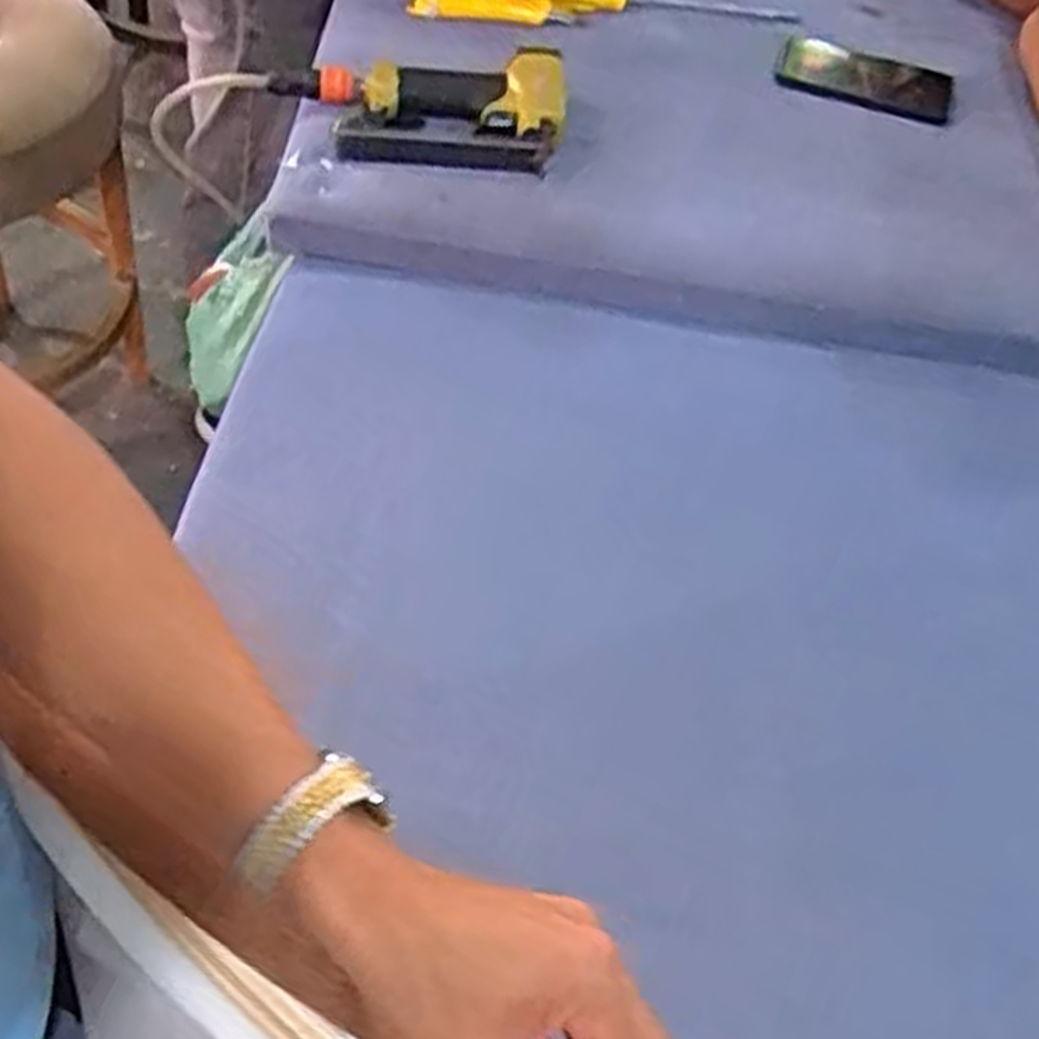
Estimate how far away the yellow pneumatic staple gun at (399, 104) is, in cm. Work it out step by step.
Endpoints: (268, 89), (567, 89)
True span ≈ 25.9 cm
Span in pixels = 567 − 268 = 299 px
Focal length ≈ 1120 px
Distance = focal length × true span / span in pixels = 1120 × 25.9 / 299 = 97.0 cm
